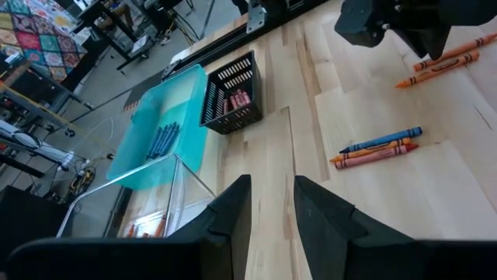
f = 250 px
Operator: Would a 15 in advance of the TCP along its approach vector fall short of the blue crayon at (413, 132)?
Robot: No
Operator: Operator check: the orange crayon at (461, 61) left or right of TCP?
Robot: Right
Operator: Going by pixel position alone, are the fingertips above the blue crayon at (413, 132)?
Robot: No
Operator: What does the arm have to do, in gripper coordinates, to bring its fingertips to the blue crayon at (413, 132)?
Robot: 6.8 in right, 1.2 in down, 6.8 in forward
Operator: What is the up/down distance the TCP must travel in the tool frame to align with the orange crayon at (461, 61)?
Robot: 1.8 in up
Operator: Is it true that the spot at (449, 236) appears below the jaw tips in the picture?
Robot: Yes
